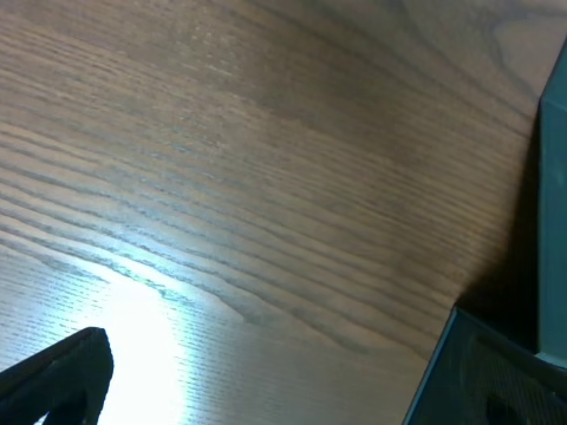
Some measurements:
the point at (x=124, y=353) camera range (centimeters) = 26
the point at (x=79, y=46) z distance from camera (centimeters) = 23
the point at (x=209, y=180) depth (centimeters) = 26
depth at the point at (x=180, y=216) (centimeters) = 26
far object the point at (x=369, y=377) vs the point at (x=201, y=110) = point at (x=369, y=377)
